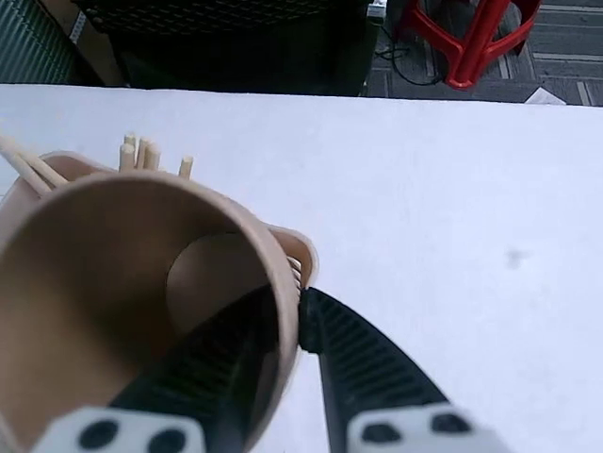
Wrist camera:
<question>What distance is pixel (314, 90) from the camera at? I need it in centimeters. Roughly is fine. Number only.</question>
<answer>84</answer>
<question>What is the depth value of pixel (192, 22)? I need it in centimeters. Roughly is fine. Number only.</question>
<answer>70</answer>
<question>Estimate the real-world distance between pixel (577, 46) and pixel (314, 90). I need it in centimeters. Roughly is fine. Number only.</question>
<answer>122</answer>
